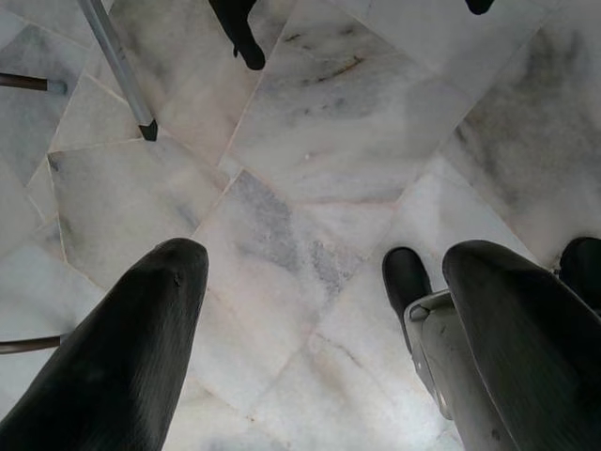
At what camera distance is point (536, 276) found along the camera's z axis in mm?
74

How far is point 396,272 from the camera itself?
0.604m

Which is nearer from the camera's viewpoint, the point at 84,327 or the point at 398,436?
the point at 84,327

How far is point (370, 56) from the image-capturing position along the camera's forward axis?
62.8cm

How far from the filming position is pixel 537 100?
0.599 m

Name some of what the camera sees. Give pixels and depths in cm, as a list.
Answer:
- marble floor (309, 178): 64.4 cm

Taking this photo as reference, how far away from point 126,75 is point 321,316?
490 millimetres

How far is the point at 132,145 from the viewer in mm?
681

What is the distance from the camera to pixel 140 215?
0.682 m

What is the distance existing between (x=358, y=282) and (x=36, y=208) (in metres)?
0.609

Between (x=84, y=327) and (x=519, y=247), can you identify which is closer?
(x=84, y=327)

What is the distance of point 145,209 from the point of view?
26.81 inches

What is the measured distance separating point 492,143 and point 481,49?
5.97 inches

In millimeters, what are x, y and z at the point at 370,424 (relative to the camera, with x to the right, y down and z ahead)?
(109, 333, 636)

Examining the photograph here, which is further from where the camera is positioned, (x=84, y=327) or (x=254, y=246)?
(x=254, y=246)

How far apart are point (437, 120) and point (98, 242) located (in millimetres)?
632

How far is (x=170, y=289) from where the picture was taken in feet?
0.242

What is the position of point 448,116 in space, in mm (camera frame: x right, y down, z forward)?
(232, -177, 615)
